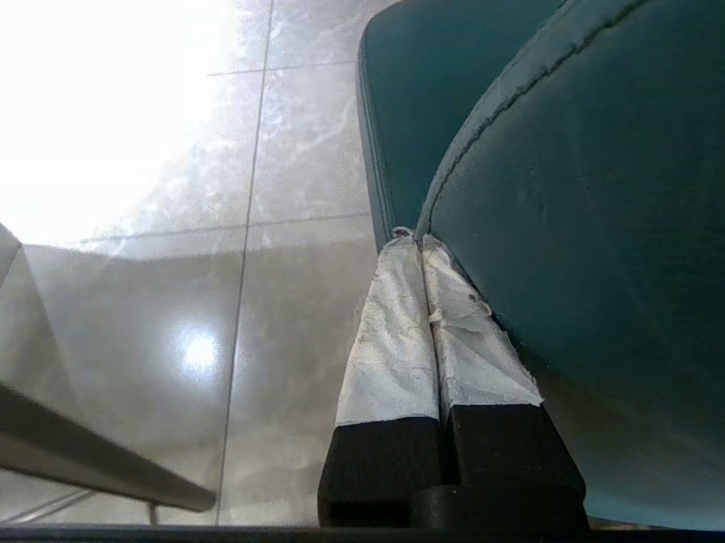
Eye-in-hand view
Input: quick check: pixel (343,264) or pixel (113,82) closer to cam?
Output: pixel (343,264)
Input: Say the depth of pixel (140,142). (Unit: cm) Roughly is fine.
Output: 119
Input: what is distance of pixel (86,69) to the camera
(Unit: cm) Roughly is fine.
Output: 136
Input: Guess how far pixel (320,108) is from the lens. (Unit: cm) Roughly is fine.
Output: 124
Input: I'd like to know the distance between pixel (140,142) and pixel (278,403). (Unit: cm) Roughly is fine.
Output: 75
Input: What's the distance to pixel (233,337) from the camera position in cm? Roughly is fine.
Output: 89
